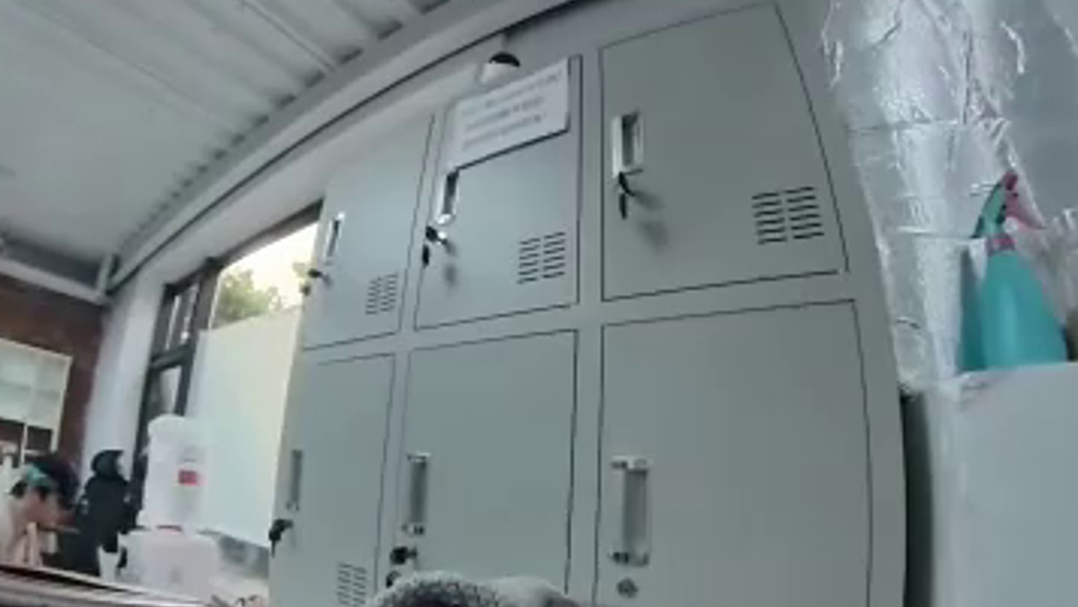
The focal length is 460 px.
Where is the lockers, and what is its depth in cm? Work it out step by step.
Position in the image: (620, 378)
Edge pixels: (605, 475), (862, 475)
Size in the image = 862 − 605 = 257 px
Actual size ≈ 24.8 cm
Depth = focal length × actual size / size in the image = 460 × 24.8 / 257 = 44.4 cm
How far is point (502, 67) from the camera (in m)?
0.76
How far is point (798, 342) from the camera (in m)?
0.41
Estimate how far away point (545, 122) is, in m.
0.63
